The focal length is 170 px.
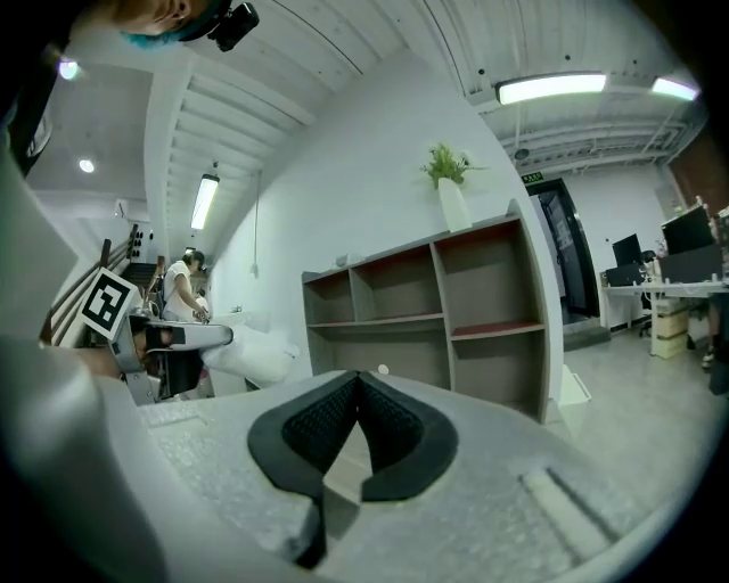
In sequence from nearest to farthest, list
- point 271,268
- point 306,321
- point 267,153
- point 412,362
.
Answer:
point 412,362 < point 306,321 < point 271,268 < point 267,153

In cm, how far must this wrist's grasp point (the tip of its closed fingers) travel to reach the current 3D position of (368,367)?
68.6

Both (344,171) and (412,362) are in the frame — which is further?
(344,171)

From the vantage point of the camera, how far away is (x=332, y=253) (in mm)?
878

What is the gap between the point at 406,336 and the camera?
0.632 meters

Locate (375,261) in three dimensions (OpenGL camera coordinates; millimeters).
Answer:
(38, 101, -597)

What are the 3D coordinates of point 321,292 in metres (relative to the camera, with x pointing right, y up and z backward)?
(-0.223, -0.010, -0.881)

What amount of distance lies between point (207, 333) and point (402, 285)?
23.37 inches

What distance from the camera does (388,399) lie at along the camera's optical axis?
7.6 cm

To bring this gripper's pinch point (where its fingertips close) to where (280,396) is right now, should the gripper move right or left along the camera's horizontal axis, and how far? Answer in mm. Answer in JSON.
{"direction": "left", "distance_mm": 33}

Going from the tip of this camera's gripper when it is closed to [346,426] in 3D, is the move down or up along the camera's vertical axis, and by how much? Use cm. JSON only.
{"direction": "down", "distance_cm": 3.4}

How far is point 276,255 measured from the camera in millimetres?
1248

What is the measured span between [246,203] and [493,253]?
8.240 feet

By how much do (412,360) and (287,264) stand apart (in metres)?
0.994

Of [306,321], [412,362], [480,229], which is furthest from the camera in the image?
[306,321]

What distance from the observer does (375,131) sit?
72.3 centimetres

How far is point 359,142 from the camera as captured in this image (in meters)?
0.783

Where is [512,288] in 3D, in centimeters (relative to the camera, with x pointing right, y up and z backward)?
(44.7, 0.4, -42.9)

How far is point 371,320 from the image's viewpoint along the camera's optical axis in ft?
1.917

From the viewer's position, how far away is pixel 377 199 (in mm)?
719

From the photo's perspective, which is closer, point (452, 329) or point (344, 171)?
point (452, 329)

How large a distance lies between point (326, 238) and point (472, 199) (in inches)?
27.97

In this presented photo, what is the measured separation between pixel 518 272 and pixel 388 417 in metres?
0.578

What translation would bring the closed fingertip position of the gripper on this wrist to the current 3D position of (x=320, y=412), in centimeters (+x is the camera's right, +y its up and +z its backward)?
(-1.4, -0.5, 3.6)

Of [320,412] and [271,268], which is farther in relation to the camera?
[271,268]

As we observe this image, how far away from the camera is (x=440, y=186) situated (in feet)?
1.566

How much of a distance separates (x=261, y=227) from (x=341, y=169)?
1044 millimetres
